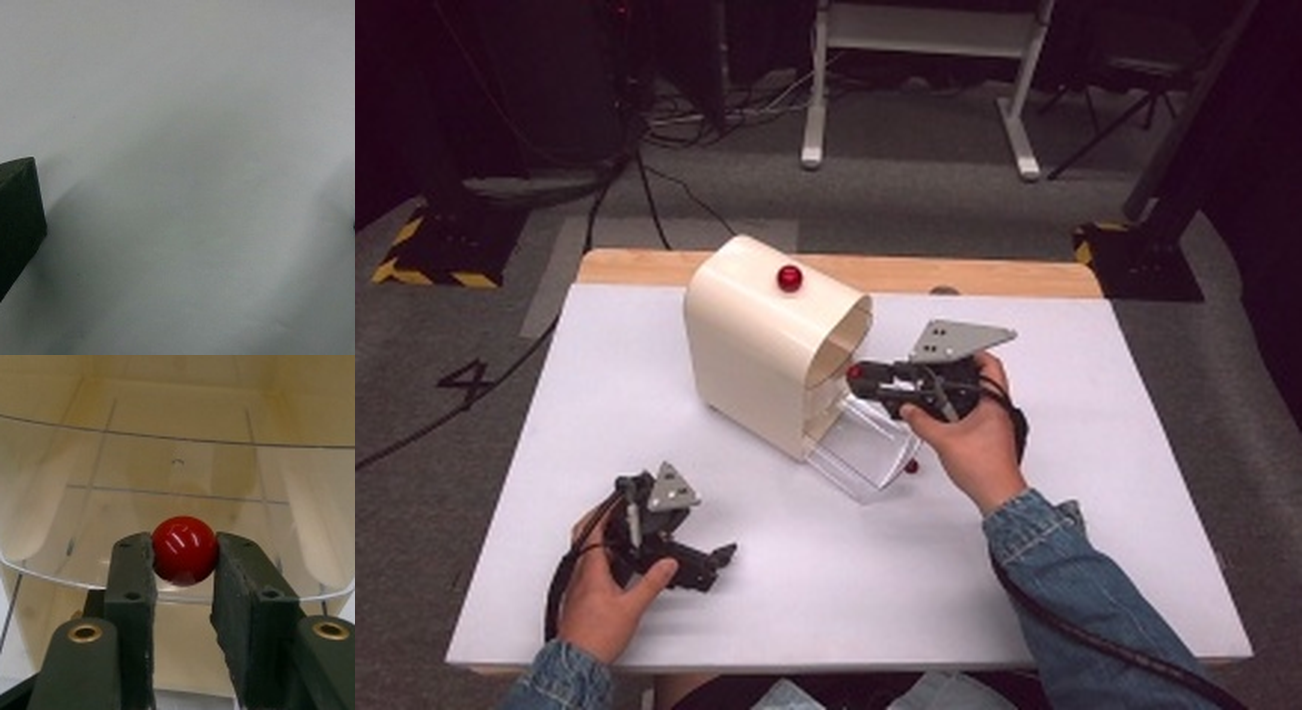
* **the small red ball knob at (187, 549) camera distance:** 10.3cm.
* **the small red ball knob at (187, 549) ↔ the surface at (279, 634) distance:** 3.4cm.
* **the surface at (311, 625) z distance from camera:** 7.3cm.
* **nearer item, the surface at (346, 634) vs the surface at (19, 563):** The surface at (346, 634).
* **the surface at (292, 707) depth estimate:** 7.7cm.
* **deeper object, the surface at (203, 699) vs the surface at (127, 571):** The surface at (203, 699).
